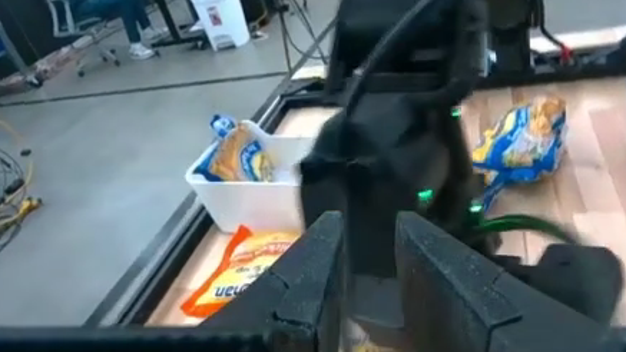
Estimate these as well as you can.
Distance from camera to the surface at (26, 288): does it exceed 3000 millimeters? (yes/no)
no
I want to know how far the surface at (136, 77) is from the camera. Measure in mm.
around 4121 millimeters
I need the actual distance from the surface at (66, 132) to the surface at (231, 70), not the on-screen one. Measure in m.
around 1.293 meters
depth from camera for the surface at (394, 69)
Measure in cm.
around 24.0 centimeters
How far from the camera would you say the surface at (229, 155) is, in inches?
around 20.5 inches
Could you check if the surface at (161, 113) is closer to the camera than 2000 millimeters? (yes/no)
no
